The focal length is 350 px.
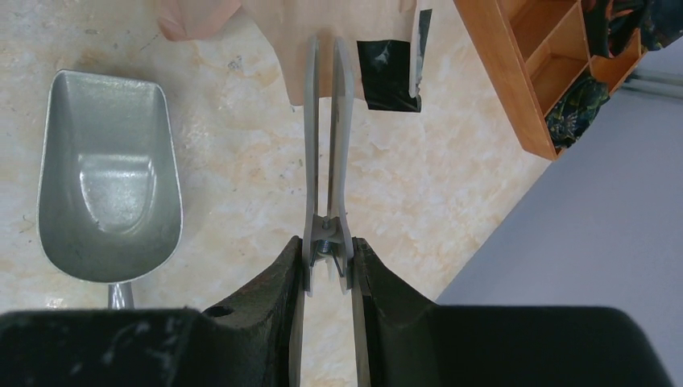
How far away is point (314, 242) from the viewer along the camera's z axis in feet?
0.419

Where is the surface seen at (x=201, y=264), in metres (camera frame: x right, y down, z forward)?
(-0.127, 0.063, 0.315)

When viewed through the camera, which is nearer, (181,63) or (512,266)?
(181,63)

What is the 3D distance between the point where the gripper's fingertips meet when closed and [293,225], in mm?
202

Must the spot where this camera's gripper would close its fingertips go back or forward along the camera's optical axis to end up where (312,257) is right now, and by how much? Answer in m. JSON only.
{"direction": "back", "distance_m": 0.031}

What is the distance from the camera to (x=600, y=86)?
388mm

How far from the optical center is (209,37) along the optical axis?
0.787 feet

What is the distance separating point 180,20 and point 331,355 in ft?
1.351

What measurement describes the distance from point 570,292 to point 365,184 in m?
0.381

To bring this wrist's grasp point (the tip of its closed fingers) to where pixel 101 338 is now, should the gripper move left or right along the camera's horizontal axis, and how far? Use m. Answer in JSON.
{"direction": "left", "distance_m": 0.018}

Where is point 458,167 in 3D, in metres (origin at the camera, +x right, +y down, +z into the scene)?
(0.146, -0.036, 0.436)

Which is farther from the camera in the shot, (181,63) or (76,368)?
(181,63)

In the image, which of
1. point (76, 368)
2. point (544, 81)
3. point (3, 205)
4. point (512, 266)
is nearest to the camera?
point (76, 368)

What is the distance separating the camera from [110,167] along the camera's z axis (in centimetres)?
23.8

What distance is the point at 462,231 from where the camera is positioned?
0.506 m

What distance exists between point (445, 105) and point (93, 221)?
34.1 cm

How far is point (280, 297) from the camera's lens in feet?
0.268

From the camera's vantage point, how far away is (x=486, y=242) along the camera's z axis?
0.559 m

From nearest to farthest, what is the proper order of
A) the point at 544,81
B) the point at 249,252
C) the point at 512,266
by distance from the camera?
the point at 249,252 < the point at 544,81 < the point at 512,266

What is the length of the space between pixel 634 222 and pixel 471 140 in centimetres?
30.2

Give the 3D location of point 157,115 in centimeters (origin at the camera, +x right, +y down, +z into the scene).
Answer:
(-12.0, -5.2, 22.4)

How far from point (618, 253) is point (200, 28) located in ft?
1.964

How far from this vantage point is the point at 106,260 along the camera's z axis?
0.245m

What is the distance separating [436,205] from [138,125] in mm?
343

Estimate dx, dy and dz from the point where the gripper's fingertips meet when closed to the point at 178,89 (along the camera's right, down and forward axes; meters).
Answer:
(-0.111, -0.095, 0.095)

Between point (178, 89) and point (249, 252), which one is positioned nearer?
point (178, 89)

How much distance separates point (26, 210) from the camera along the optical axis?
23.1 centimetres
